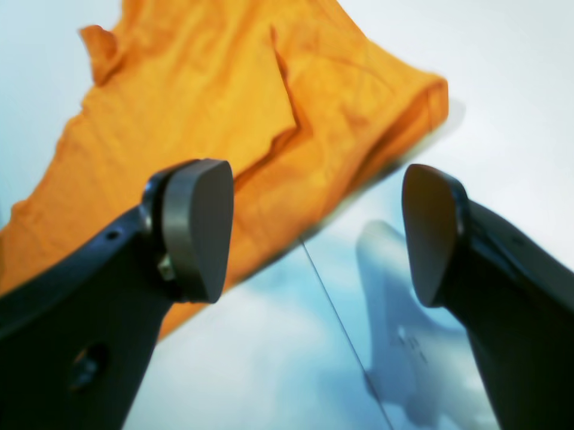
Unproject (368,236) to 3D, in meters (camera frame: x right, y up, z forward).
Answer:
(0.048, -0.012, 0.190)

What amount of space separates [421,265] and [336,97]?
13.4 cm

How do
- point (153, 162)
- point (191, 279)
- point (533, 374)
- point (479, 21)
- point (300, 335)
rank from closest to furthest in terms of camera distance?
1. point (533, 374)
2. point (191, 279)
3. point (479, 21)
4. point (300, 335)
5. point (153, 162)

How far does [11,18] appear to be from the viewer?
515 millimetres

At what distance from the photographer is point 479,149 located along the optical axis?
15.8 centimetres

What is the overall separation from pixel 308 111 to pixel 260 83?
1.67 inches

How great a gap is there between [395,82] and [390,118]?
0.058ft

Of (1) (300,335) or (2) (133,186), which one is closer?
(1) (300,335)

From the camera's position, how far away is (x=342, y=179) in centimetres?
18.0

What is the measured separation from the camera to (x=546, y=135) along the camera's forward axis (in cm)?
14.2

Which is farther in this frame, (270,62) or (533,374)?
(270,62)

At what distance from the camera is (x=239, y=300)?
0.246 m

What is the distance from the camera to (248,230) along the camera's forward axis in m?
0.235

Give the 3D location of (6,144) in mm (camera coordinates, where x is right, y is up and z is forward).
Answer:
(-407, 102, 509)

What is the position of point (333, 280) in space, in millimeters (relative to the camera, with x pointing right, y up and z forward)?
(29, -41, 202)

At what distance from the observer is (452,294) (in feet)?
0.263

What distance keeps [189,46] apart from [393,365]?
28.5 centimetres

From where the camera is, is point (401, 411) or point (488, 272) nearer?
point (488, 272)

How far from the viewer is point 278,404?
22.5 cm

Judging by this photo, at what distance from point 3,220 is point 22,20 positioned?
0.287 m

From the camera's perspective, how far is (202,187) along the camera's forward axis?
86mm

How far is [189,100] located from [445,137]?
0.682 feet

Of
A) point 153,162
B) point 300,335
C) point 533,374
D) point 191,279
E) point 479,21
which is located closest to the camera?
point 533,374
